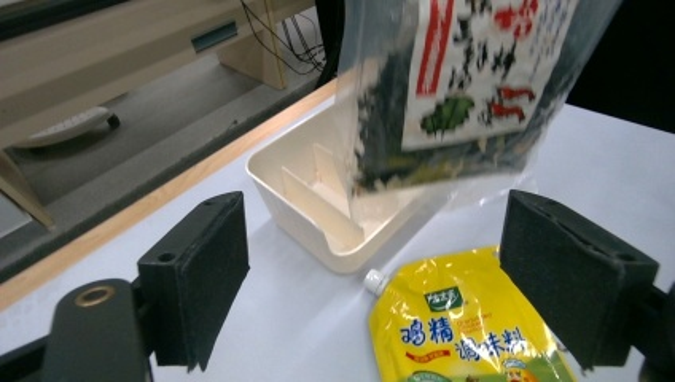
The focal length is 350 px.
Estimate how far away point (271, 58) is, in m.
1.667
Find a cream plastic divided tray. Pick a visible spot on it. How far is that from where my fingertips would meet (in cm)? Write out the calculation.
Where the fingertips would meet: pixel (367, 214), depth ≈ 11.4 cm
Cream plastic divided tray: pixel (296, 166), depth ≈ 40.1 cm
Forward = object depth - fingertip depth = 40.1 - 11.4 = 28.7 cm
Right of the fingertips ≈ -5.7 cm
Down from the fingertips ≈ -3.6 cm
Distance = sqrt(forward^2 + right^2 + down^2) = sqrt(28.7^2 + (-5.7)^2 + (-3.6)^2) = 29.5 cm
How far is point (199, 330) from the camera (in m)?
0.071
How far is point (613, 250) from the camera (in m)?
0.066
